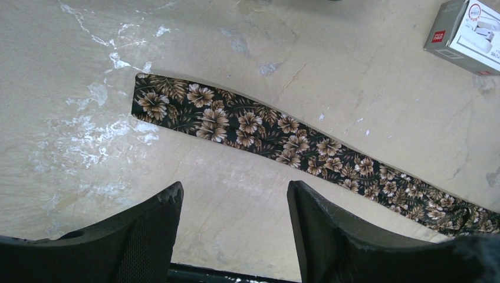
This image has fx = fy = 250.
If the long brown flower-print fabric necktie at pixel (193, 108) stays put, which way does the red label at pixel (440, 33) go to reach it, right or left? left
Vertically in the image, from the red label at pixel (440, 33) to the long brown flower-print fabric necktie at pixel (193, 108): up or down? down
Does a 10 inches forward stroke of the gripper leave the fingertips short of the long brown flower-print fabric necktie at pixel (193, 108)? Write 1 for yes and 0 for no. 0
